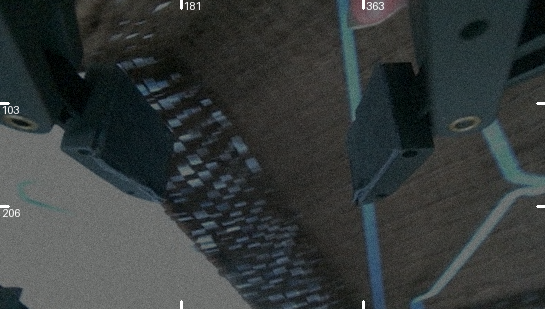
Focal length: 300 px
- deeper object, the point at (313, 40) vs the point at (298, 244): the point at (298, 244)
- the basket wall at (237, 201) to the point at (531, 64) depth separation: 165 mm
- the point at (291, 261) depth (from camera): 251 mm
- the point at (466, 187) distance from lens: 237 mm
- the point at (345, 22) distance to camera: 209 mm
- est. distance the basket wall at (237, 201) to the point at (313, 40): 132 mm
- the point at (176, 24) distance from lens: 210 mm
